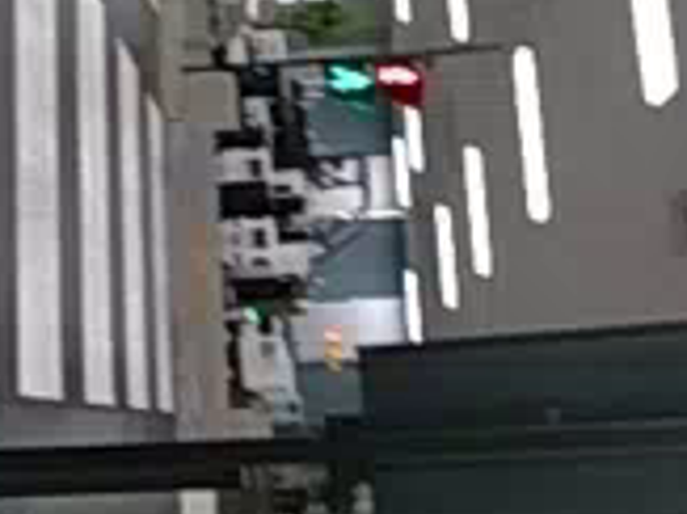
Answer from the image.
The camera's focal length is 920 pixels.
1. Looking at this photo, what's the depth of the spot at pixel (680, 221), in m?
4.234m
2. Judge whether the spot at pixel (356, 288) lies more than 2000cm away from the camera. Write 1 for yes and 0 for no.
0
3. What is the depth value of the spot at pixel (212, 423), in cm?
711.4cm
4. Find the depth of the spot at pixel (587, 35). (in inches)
203.9in
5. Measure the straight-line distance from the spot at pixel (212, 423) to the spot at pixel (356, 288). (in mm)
1608mm
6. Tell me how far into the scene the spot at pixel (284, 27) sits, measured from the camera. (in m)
7.833m
